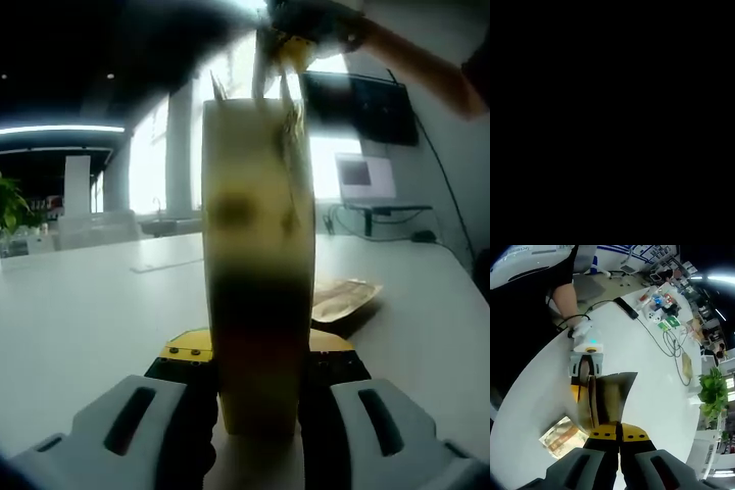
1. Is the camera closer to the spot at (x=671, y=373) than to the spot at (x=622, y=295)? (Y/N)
Y
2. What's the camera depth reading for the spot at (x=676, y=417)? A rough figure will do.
52cm
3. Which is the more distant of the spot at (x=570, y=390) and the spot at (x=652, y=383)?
the spot at (x=652, y=383)
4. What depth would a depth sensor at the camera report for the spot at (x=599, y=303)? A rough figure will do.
154cm
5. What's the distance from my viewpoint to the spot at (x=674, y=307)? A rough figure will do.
75cm
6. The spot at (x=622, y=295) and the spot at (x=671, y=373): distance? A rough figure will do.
213cm
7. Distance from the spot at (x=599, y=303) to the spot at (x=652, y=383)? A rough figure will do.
159cm
